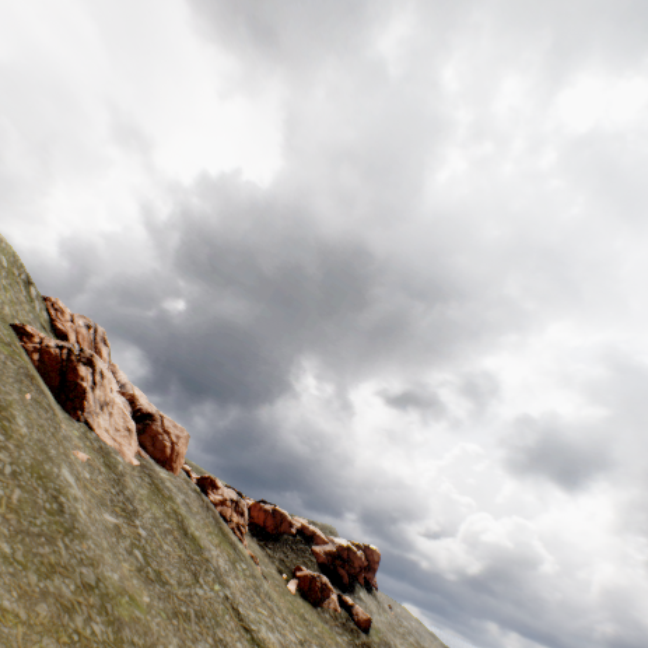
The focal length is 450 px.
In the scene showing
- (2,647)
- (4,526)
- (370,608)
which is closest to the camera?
(2,647)

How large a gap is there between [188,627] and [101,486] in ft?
43.7

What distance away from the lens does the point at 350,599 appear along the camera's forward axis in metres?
63.0

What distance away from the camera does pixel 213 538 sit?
45.4 metres

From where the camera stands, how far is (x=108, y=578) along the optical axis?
25330 millimetres

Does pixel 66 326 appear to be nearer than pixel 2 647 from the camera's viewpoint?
No

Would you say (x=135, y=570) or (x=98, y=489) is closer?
(x=135, y=570)

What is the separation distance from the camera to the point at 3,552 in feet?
64.8

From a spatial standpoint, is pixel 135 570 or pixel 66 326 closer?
pixel 135 570

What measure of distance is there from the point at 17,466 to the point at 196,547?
2043 cm

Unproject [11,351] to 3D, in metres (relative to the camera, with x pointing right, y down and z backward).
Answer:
(-27.29, 2.54, -37.07)

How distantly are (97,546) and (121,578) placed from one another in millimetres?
2588

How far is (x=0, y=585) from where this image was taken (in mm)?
17945

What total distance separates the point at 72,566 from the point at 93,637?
13.8 ft

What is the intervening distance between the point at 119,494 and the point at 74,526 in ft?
35.8

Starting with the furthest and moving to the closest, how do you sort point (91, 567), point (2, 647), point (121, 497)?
point (121, 497) > point (91, 567) > point (2, 647)

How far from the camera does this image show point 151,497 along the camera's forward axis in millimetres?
41321

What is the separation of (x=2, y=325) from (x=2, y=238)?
73.5 ft

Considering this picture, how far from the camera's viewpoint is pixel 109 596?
24.3 m

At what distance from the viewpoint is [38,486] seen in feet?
84.5

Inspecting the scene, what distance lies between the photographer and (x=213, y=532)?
153 feet

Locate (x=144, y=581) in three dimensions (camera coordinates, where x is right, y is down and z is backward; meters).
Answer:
(-12.87, 18.46, -29.49)

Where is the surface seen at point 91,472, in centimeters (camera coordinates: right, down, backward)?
(-1972, 1261, -3544)
